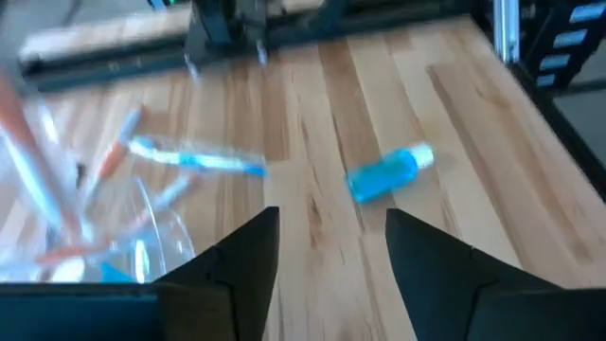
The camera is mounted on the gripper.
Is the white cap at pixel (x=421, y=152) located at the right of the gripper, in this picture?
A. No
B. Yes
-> B. Yes
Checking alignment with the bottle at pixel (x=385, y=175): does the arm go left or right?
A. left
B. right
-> B. right
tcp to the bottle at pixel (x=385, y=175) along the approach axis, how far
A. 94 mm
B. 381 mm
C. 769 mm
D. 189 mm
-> D. 189 mm
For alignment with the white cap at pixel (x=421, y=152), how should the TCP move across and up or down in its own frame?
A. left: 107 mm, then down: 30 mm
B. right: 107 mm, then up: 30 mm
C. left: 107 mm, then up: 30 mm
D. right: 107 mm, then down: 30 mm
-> D. right: 107 mm, then down: 30 mm
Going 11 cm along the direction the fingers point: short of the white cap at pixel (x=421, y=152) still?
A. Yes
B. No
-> A. Yes
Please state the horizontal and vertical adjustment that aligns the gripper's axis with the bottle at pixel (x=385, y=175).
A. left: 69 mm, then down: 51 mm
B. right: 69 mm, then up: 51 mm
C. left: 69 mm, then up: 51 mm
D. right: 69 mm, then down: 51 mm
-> D. right: 69 mm, then down: 51 mm
